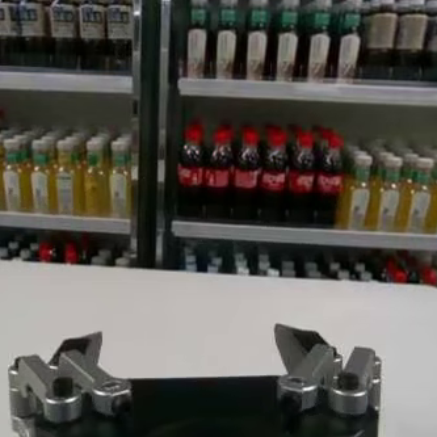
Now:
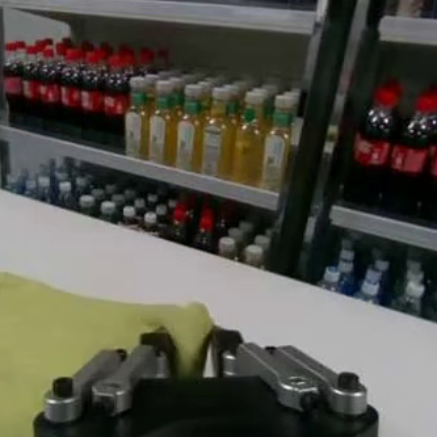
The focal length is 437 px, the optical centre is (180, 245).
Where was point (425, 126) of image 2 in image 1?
[224, 152]
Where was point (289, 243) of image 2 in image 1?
[144, 259]
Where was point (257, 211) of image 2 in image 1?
[112, 239]
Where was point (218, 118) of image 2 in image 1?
[66, 166]
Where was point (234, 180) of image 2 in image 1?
[89, 215]
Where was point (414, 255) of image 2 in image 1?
[237, 248]
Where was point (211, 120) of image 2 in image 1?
[60, 167]
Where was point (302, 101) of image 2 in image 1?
[133, 144]
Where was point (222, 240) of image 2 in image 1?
hidden
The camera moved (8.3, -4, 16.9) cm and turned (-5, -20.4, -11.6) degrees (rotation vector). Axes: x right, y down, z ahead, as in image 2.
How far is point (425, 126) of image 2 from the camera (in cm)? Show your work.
Same point in image 1: (224, 152)
Lens distortion: small
Without the rotation = (224, 152) rotated by (5, 20.4, 11.6) degrees = (423, 127)
Shift in x = 423 - 425 = -2 px, too small to triangulate
Depth ≈ 80.4 cm
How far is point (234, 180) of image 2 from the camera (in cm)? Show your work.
Same point in image 1: (89, 215)
Lens distortion: small
Without the rotation = (89, 215) rotated by (5, 20.4, 11.6) degrees = (257, 175)
Shift in x = 257 - 234 = 23 px
Pixels from centre = 257 - 180 = 77 px
Depth = (focal length × move right - pixels from centre × move ahead) / shift = (437 × 8.3 - 77 × 16.9) / 23 = (3627.1 - 1301.3) / 23 = 2325.8 / 23 = 101.1 cm
